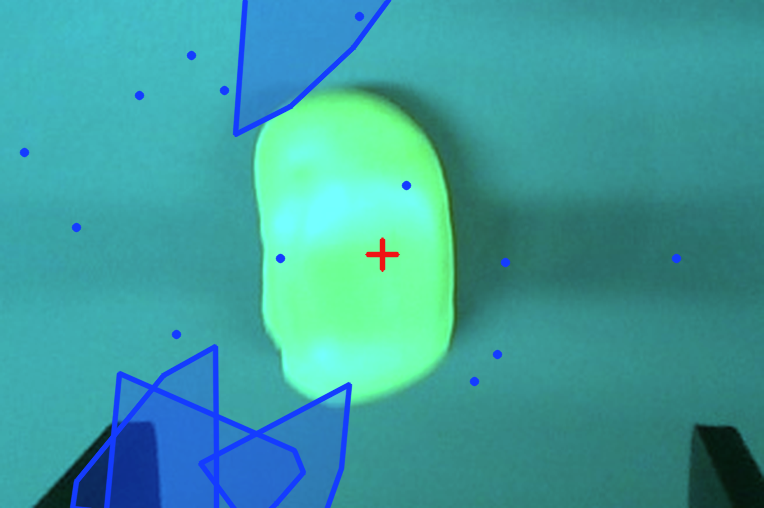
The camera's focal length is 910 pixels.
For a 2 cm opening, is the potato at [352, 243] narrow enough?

No

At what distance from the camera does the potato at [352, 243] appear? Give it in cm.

24.2 cm

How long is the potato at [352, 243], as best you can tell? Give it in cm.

8.9 cm

